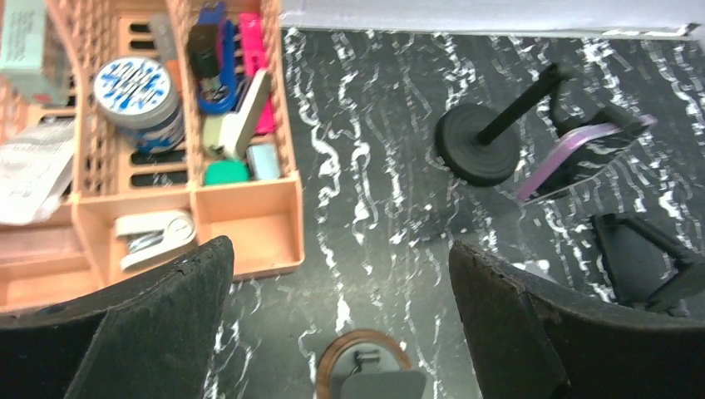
If the white stapler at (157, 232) and the brown disc are sorted by x with reverse=False, which ends up last, the brown disc or the white stapler?
Answer:
the brown disc
To switch this shot from landscape to portrait, suppose you rotate it a quarter turn to the right, clockwise. Would the brown disc then sit below or above the white stapler?
Answer:
below
In OpenGL-style texture coordinates with v = 0 at the bottom of the image, which has the smaller v, the brown disc or the white stapler?
Answer:
the brown disc
In a top-to-bottom list of what's in the photo, would the white stapler be placed ahead of the brown disc?
Answer:
yes
